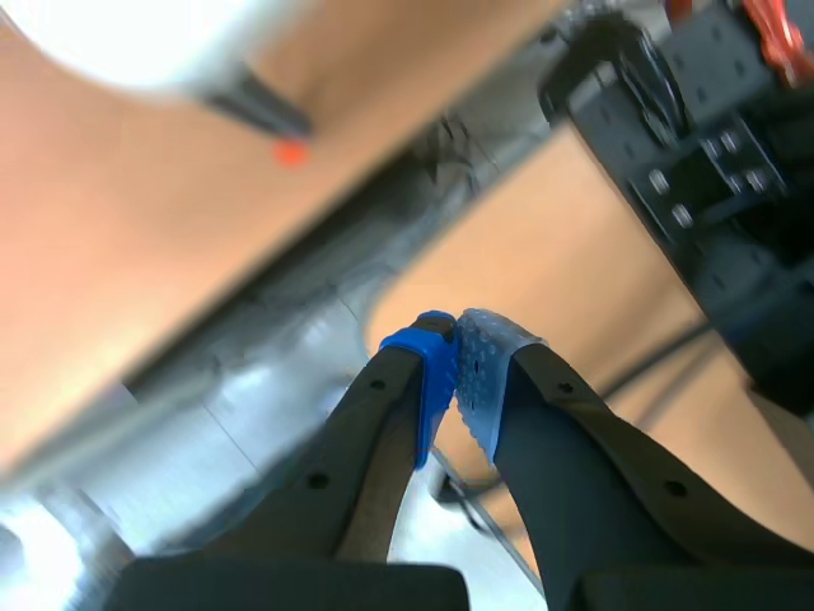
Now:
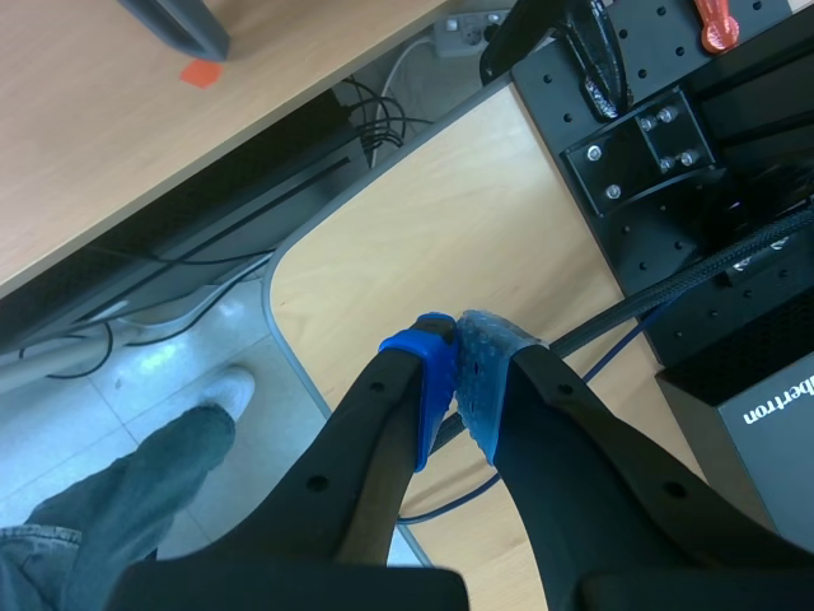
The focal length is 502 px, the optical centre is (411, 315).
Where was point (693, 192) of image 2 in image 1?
[767, 206]
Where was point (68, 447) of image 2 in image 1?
[191, 467]
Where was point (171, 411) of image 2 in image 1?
[278, 432]
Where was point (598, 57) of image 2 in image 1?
[654, 92]
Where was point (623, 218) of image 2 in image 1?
[695, 237]
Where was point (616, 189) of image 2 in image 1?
[685, 213]
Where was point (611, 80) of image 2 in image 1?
[669, 110]
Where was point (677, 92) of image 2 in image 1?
[737, 120]
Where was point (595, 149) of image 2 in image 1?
[660, 176]
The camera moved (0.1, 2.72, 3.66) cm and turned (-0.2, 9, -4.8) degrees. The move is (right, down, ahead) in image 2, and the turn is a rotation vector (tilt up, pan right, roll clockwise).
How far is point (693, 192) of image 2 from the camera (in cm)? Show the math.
In image 1: (767, 206)
Lens distortion: small
Without the rotation = (767, 206) rotated by (0.2, -9, 4.8) degrees = (667, 239)
Parallax in y = 239 − 192 = 47 px
Pixels from centre = 239 − 315 = -76 px
Depth = (focal length × move down − pixels from centre × move ahead) / parallax = (502 × 2.72 − (-76) × 3.66) / 47 = (1365.44 − (-278.16)) / 47 = 1643.6 / 47 = 35.0 cm
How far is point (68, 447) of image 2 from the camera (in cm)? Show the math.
In image 1: (191, 467)
Lens distortion: small
Without the rotation = (191, 467) rotated by (0.2, -9, 4.8) degrees = (76, 455)
Parallax in x = 76 − 68 = 8 px, too small to triangulate
Depth ≈ 116.2 cm
